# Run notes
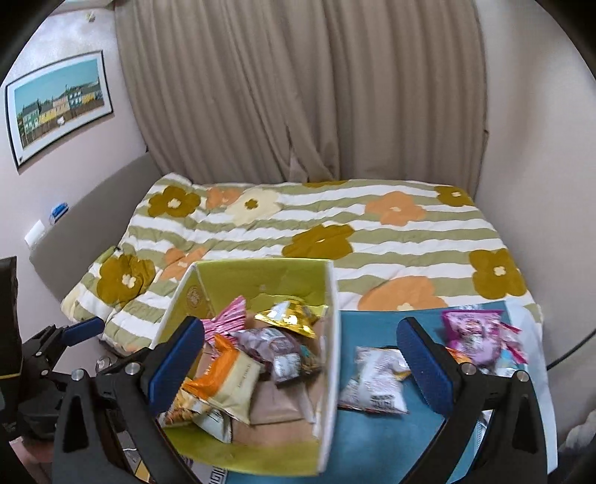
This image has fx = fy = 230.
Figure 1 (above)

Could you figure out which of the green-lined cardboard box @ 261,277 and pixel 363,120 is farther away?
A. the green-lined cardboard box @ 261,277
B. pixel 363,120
B
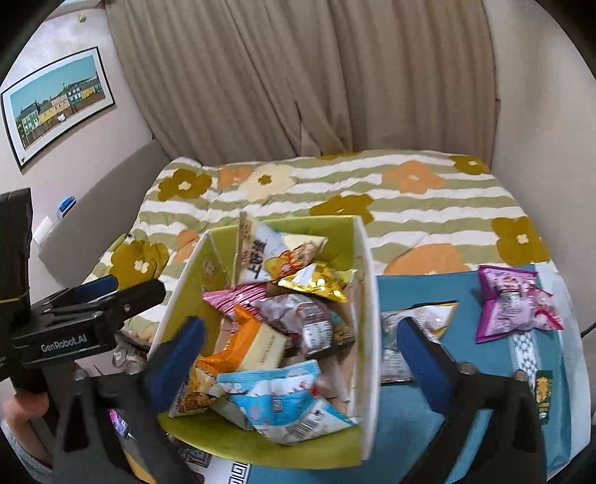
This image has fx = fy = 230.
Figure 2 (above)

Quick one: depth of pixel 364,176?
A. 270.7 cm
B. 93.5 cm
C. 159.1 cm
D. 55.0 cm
B
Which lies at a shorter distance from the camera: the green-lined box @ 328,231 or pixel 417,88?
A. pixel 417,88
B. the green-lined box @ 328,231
B
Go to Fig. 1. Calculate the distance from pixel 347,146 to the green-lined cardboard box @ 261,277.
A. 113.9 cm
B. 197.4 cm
A
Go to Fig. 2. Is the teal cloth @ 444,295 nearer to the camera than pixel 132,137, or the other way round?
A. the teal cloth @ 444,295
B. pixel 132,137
A
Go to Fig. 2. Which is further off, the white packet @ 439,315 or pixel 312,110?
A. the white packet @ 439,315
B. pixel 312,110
B
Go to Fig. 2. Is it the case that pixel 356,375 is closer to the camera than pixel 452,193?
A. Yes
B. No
A
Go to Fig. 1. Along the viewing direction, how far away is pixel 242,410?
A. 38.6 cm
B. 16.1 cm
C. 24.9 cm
C
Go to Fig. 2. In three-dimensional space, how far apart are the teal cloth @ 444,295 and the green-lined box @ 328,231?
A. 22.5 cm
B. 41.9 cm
A
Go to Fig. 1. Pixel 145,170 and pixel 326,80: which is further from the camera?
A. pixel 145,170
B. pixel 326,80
A
